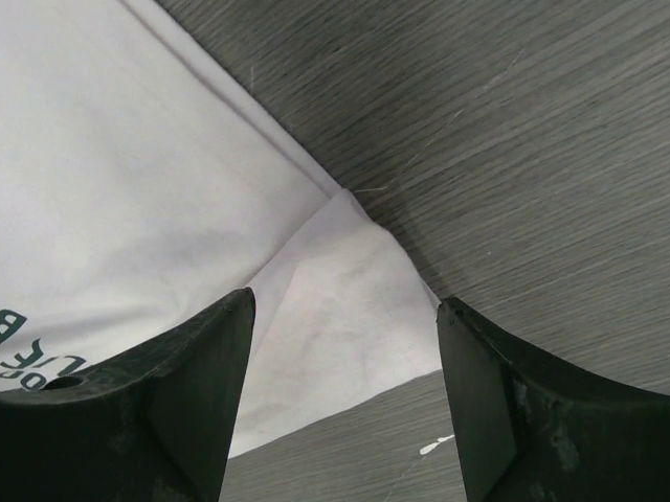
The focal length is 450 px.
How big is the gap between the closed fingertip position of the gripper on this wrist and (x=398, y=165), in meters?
0.060

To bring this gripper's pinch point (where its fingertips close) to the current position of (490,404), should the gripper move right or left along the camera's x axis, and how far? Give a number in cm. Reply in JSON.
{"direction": "right", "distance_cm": 2.9}

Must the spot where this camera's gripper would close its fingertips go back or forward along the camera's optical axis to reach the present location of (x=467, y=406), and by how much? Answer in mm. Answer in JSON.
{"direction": "back", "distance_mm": 40}

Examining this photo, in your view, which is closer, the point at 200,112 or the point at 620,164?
the point at 620,164

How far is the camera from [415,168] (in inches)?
6.84

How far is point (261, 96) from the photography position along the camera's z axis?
17.4 cm

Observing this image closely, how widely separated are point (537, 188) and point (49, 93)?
0.655ft

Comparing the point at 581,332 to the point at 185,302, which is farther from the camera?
the point at 185,302

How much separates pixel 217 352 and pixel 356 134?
0.327ft

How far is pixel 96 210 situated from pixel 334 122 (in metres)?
0.120

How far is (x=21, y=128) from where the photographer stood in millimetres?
200

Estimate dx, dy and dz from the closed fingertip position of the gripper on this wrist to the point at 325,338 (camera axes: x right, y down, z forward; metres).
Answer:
(-0.007, 0.025, 0.069)

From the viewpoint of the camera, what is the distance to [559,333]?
0.636 feet

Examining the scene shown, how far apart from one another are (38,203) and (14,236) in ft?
0.092

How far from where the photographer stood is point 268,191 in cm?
19.0

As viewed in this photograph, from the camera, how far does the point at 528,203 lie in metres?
0.171

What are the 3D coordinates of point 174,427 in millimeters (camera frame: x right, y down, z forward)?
(-30, 33, 85)

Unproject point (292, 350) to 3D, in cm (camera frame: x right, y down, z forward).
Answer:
(-2.1, 5.0, 22.7)

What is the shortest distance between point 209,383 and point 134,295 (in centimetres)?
14.4

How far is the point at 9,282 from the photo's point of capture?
0.245 meters

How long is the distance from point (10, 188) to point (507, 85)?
8.73 inches

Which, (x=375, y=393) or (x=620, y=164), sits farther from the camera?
(x=375, y=393)

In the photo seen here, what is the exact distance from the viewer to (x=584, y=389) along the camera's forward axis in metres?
0.069

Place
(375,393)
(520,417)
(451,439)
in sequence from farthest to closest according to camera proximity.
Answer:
1. (451,439)
2. (375,393)
3. (520,417)

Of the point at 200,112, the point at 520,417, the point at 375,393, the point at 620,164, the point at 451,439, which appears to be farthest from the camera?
the point at 451,439

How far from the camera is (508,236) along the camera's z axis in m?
0.179

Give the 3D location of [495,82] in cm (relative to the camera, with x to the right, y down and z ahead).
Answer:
(5.6, -5.9, 15.4)
